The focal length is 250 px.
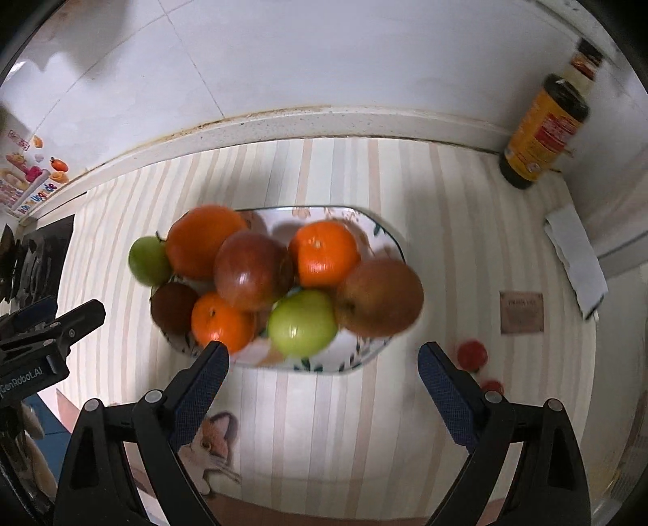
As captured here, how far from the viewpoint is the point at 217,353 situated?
0.097 metres

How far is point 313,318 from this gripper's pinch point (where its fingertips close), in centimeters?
5.4

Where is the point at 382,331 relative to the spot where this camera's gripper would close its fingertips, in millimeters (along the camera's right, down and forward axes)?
(41, 2, 36)

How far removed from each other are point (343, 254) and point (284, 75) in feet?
0.706

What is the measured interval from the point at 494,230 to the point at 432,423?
0.224 m

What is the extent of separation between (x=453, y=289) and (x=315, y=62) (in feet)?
0.919

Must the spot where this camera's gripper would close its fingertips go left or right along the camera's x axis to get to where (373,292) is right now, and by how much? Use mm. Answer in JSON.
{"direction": "right", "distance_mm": 32}

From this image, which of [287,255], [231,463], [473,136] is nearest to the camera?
[287,255]

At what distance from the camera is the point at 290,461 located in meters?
0.205

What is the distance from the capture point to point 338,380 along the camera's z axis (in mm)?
223

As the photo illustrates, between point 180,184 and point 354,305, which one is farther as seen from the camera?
point 180,184

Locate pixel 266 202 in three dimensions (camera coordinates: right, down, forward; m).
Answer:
(-0.065, -0.086, 0.280)

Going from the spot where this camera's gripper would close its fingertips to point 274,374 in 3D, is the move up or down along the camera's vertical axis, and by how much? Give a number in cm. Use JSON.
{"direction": "down", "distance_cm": 6.2}

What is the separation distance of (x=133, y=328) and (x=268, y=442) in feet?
0.754

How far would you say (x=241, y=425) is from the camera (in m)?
0.220

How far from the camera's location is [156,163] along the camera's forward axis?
0.331 metres

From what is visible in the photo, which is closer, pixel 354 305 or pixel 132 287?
pixel 354 305

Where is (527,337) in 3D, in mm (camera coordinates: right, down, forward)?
(231, 70, 205)

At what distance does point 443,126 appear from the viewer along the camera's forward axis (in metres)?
0.250

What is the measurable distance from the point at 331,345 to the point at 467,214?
0.209m

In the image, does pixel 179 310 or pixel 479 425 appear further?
pixel 179 310

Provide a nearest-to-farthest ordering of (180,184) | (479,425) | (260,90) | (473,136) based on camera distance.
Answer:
(479,425) < (260,90) < (473,136) < (180,184)

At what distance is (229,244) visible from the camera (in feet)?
0.567

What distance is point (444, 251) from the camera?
0.793 ft

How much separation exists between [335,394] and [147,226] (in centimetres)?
33.7

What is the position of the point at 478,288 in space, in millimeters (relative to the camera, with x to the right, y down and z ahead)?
(165, 14, 227)

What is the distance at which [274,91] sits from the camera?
0.771 ft
